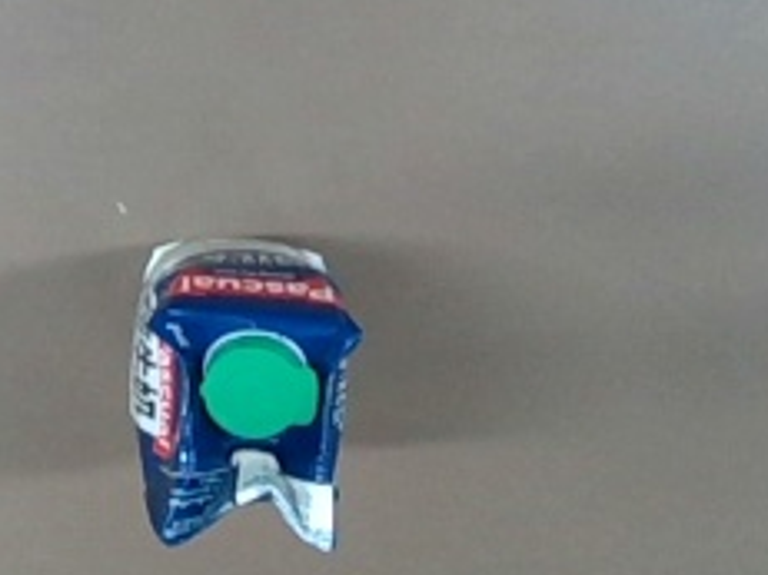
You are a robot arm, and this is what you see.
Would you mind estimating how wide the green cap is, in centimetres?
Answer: About 3.5 cm.
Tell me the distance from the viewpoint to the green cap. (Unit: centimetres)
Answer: About 39.5 cm.
